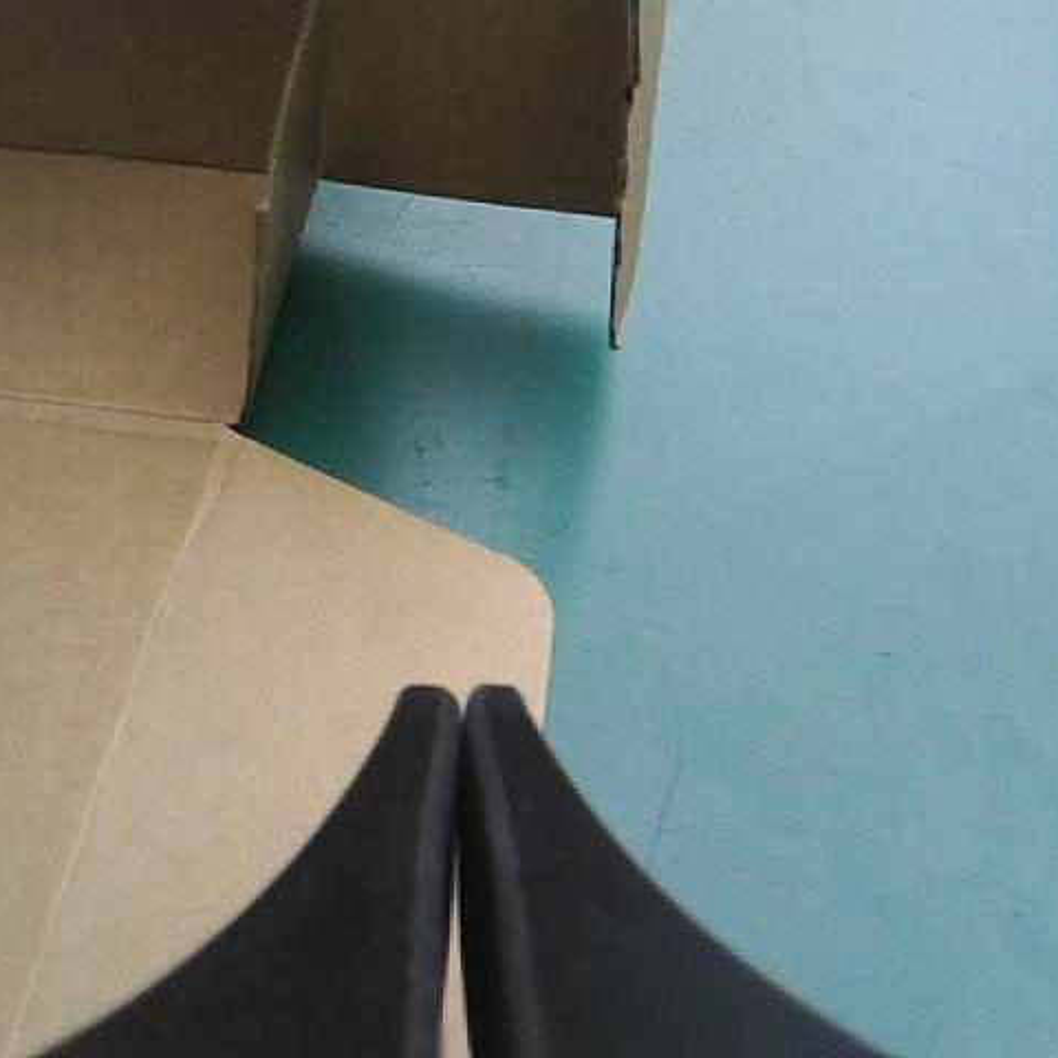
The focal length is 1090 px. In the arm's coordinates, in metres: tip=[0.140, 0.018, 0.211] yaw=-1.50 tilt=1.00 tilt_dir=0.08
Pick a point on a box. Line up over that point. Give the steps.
Box: pixel (49, 611)
Going straight down, the gripper lands at: (454, 1006)
Gap right in the picture ~ -0.104 m
Gap up in the picture ~ 0.090 m
Picture right, in the arm's axes = (cos(yaw), sin(yaw)) = (cos(-1.50), sin(-1.50)) = (0.071, -0.997)
Picture up, in the arm's axes = (-sin(yaw), cos(yaw)) = (0.997, 0.071)
Move = gap right * picture right + gap up * picture up = -0.104 * (0.071, -0.997) + 0.090 * (0.997, 0.071) = (0.082, 0.110) m
Target = tip + move = (0.140, 0.018) + (0.082, 0.110) = (0.222, 0.128) m
Length of the move = sqrt(0.082**2 + 0.110**2) = 0.137 m
Lined up to begin with (within 0.02 m)? 0.137 >= 0.02, so no
